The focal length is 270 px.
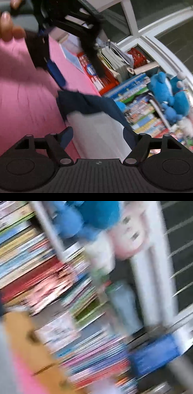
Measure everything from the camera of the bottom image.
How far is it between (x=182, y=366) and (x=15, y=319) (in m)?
0.808

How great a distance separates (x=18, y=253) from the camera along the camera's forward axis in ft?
1.930

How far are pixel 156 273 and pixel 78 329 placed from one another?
40.1 cm

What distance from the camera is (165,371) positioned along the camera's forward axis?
3.664 feet

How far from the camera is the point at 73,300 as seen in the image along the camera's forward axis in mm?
772

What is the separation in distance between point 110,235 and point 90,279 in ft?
0.465

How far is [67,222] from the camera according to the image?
60.6 cm

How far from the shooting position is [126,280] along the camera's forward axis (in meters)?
0.985

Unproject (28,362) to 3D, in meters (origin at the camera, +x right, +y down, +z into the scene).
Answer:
(-0.184, 0.179, 0.702)

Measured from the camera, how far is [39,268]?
24.19 inches

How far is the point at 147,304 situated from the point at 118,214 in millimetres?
543

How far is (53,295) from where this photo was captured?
0.690 m

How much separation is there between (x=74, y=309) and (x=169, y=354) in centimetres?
44.4

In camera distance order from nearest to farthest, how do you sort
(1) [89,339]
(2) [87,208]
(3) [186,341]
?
1. (2) [87,208]
2. (1) [89,339]
3. (3) [186,341]

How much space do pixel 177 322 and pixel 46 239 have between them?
32.92 inches

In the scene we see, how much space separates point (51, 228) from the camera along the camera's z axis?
580mm

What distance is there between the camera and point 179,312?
49.13 inches

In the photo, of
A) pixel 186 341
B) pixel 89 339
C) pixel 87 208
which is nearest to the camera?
pixel 87 208

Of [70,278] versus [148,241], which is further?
[148,241]

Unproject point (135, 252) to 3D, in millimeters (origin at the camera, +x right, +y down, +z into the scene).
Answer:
(121, -137, 798)

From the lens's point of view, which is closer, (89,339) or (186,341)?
(89,339)

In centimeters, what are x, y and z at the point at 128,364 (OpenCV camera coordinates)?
(12.6, 24.8, 99.0)

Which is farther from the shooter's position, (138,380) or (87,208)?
(138,380)
